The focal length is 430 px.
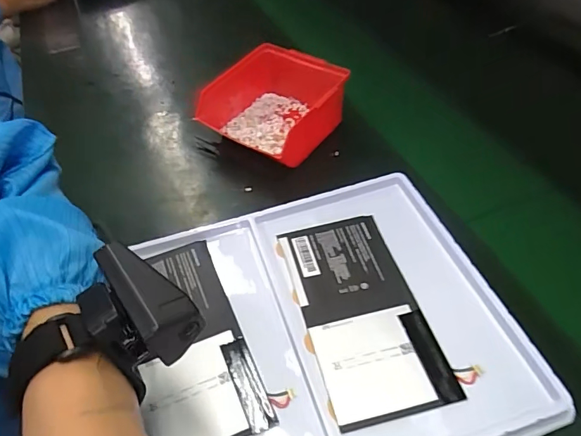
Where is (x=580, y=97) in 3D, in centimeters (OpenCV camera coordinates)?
(50.4, -21.1, 79.6)

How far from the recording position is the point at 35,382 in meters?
0.191

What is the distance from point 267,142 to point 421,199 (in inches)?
7.03

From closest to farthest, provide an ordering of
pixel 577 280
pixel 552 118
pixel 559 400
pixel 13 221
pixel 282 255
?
pixel 13 221
pixel 559 400
pixel 282 255
pixel 577 280
pixel 552 118

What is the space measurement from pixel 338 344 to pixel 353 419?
5.4 centimetres

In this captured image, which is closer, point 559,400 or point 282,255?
point 559,400

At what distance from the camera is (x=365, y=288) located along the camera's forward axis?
1.209ft

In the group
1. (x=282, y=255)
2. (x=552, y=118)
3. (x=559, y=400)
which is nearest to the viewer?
(x=559, y=400)

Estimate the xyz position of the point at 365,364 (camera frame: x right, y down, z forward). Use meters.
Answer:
(0.055, 0.109, 0.327)

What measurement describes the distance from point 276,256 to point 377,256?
3.52 inches

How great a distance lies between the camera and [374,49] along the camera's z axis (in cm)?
112.0

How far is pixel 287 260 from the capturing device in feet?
1.282

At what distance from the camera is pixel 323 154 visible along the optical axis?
495mm

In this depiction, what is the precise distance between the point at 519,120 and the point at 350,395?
2.338 ft

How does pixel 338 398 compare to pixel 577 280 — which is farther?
pixel 577 280

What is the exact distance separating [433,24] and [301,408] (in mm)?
1059

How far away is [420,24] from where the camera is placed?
3.598 feet

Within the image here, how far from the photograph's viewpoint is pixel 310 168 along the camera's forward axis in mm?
482

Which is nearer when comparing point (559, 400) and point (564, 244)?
point (559, 400)

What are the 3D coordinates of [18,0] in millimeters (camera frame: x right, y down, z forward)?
(-487, -390, 748)

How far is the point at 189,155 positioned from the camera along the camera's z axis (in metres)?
0.500

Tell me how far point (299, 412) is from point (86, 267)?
0.579ft

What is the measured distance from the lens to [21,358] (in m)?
0.200
